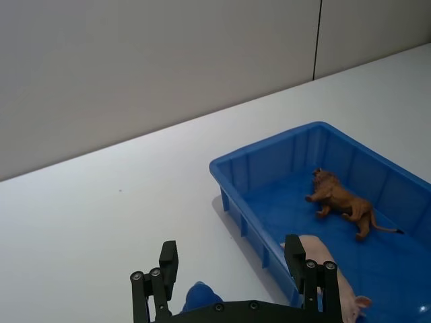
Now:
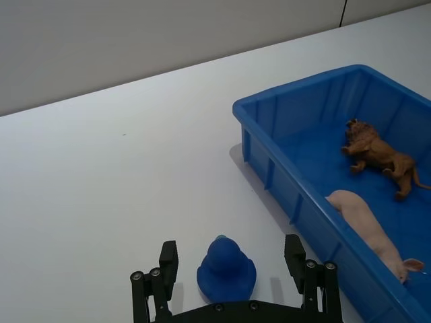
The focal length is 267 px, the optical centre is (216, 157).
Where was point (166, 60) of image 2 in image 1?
[157, 119]
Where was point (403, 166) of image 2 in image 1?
[360, 210]
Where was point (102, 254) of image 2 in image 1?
[96, 303]
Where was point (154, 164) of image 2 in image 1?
[145, 217]
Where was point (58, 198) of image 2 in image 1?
[58, 252]
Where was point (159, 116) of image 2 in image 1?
[151, 171]
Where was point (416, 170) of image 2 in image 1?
[373, 213]
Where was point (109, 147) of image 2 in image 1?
[105, 203]
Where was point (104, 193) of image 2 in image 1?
[100, 246]
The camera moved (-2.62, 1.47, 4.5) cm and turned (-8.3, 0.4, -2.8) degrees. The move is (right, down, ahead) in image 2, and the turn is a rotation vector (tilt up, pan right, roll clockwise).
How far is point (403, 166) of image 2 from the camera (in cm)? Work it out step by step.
Same point in image 1: (360, 210)
Lens distortion: small
Without the rotation = (360, 210) rotated by (8.3, -0.4, 2.8) degrees = (353, 177)
Disparity in x = 353 − 403 = -50 px
Pixels from centre = 353 − 216 = 137 px
Depth = (focal length × move right − pixels from centre × move ahead) / disparity = (267 × (-2.62) − 137 × 4.5) / (-50) = (-699.54 − 616.5) / (-50) = -1316.04 / (-50) = 26.3 cm
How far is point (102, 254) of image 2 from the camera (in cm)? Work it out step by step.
Same point in image 1: (96, 303)
Lens distortion: small
Without the rotation = (96, 303) rotated by (8.3, -0.4, 2.8) degrees = (96, 251)
Disparity in x = 96 − 102 = -6 px, too small to triangulate
Depth ≈ 23.7 cm
